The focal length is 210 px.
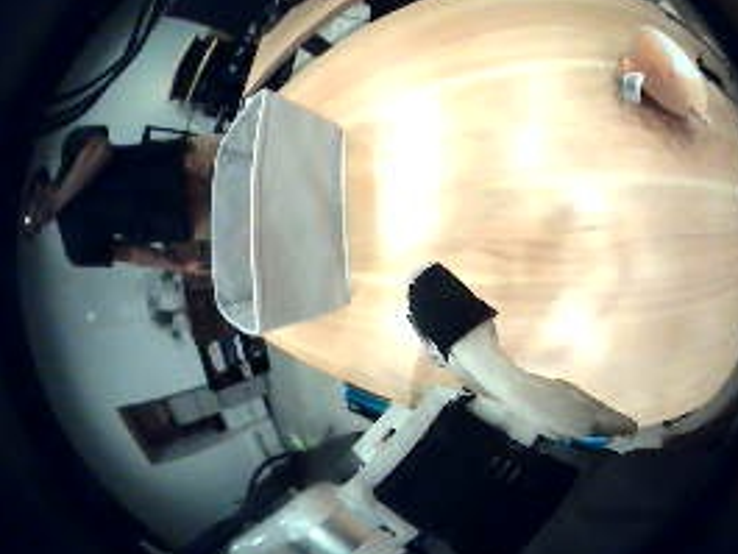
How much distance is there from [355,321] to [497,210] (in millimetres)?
275

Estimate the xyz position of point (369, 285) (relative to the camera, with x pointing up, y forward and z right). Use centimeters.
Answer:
(-1.3, 32.9, 0.0)

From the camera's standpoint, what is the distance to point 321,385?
71.71 inches

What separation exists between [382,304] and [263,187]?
22.9 cm

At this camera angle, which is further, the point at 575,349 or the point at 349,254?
the point at 349,254

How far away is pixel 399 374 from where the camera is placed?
1.044 feet

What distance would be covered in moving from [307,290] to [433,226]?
0.189m

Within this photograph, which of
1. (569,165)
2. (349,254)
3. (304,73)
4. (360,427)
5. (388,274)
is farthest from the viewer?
(360,427)

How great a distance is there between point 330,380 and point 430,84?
1951 mm

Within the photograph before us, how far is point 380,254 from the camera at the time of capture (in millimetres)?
309

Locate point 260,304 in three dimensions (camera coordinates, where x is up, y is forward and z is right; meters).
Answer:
(-0.034, 0.234, -0.127)

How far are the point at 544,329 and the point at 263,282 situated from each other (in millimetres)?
327

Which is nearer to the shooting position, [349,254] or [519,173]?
[519,173]

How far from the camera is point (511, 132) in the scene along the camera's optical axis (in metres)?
0.169

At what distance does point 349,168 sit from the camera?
325 mm

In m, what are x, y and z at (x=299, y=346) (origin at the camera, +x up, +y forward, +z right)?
(-0.168, 0.490, -0.168)

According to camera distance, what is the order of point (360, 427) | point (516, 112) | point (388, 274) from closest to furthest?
point (516, 112) → point (388, 274) → point (360, 427)

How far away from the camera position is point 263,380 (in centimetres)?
271.7

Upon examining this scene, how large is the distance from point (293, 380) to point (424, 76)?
8.433 feet

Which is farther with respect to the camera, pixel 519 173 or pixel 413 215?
pixel 413 215

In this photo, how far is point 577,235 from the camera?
0.148 metres

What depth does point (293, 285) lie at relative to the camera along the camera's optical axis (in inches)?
10.70

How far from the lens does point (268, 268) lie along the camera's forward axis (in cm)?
24.2
